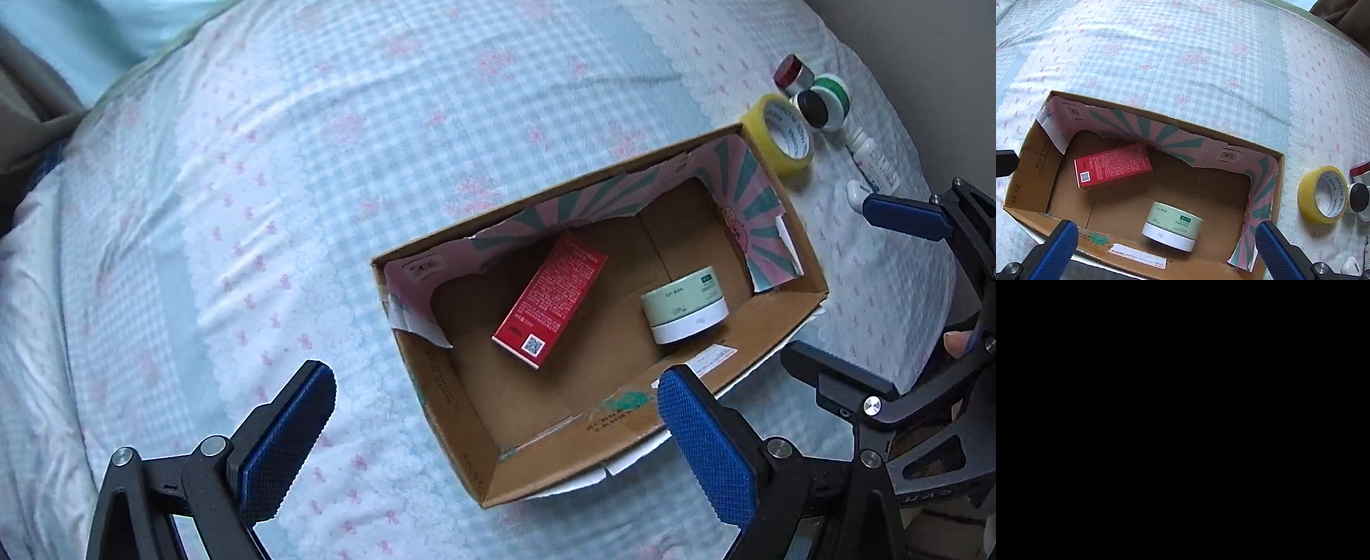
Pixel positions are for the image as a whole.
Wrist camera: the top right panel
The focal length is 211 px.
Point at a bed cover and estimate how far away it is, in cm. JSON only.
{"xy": [1165, 49], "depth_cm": 37.5}
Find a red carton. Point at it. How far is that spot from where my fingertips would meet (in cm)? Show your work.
Where the fingertips would meet: at (1166, 221), depth ≈ 12.9 cm
Red carton: at (1113, 170), depth ≈ 27.3 cm
Forward = object depth − fingertip depth = 27.3 − 12.9 = 14.4 cm
Right of the fingertips ≈ -6.9 cm
Down from the fingertips ≈ -2.7 cm
Distance = √(forward² + right² + down²) = √(14.4² + (-6.9)² + (-2.7)²) = 16.2 cm
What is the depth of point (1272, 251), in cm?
8.8
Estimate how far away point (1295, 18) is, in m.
0.41
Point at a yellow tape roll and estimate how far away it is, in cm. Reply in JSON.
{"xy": [1324, 198], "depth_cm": 29.4}
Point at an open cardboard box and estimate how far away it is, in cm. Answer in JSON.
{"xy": [1216, 275], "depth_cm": 21.4}
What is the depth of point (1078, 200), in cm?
30.0
